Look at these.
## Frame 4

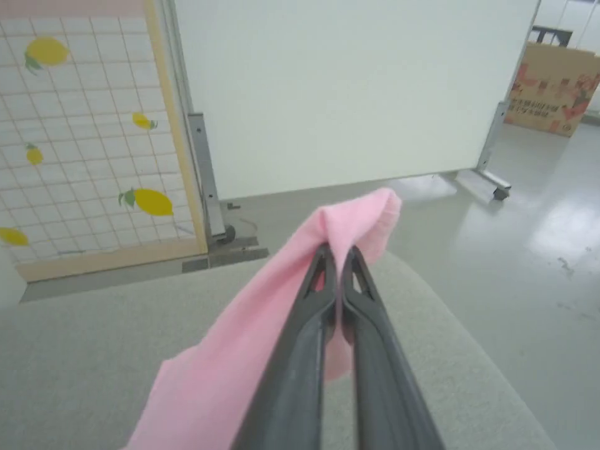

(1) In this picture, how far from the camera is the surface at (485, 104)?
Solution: roughly 110.9 cm
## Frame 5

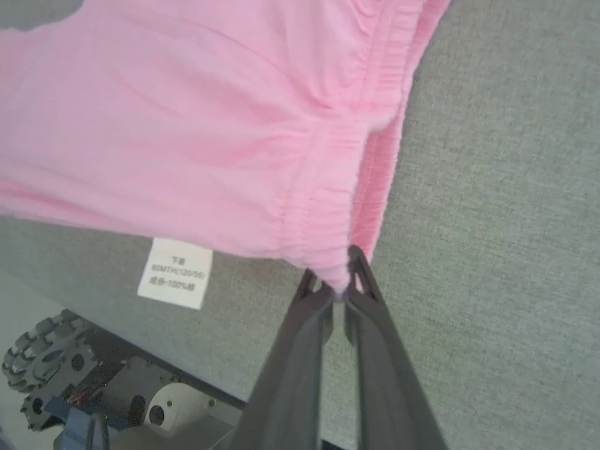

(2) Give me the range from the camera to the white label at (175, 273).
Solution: roughly 19.0 cm
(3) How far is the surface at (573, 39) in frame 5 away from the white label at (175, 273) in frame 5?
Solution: roughly 23.7 cm
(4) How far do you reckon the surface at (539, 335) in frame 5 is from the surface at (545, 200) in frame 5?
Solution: roughly 5.8 cm
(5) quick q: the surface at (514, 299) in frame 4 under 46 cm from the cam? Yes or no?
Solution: no
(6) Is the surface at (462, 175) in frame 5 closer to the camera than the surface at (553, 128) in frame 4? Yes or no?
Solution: yes
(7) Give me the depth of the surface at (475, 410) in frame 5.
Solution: roughly 12.9 cm
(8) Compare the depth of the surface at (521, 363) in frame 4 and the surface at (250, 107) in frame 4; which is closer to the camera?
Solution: the surface at (521, 363) in frame 4
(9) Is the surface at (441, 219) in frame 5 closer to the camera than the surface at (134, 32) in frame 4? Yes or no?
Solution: yes
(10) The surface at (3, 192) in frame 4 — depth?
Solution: roughly 71.2 cm
